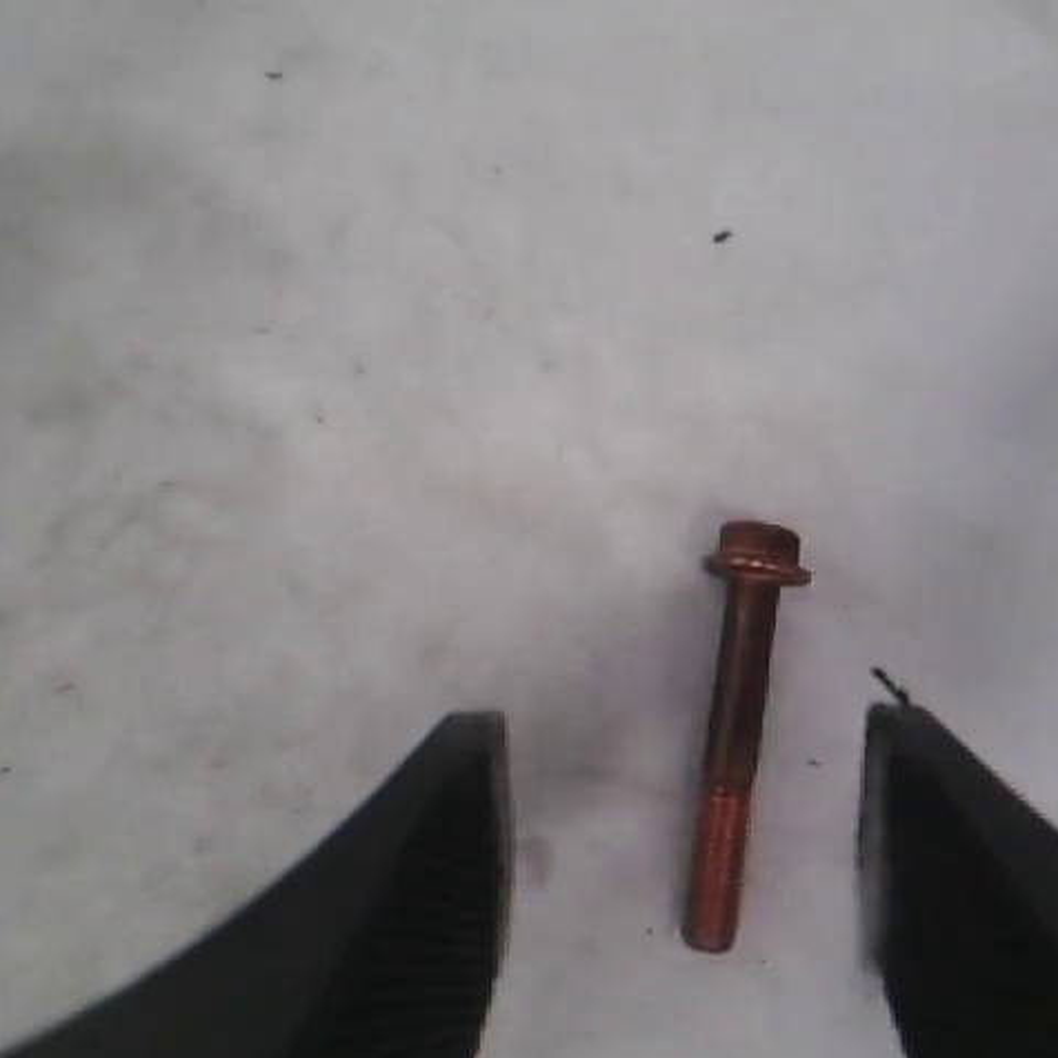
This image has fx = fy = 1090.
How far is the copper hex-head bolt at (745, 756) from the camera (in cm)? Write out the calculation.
True span ≈ 7.6 cm
Endpoints: (734, 936), (761, 524)
Span in pixels = √((761 - 734)² + (936 - 524)²) = 413 px
Depth = focal length × true span / span in pixels = 1090 × 7.6 / 413 = 20.1 cm
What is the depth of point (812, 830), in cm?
21.1
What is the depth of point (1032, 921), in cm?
7.7
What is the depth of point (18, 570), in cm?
18.7
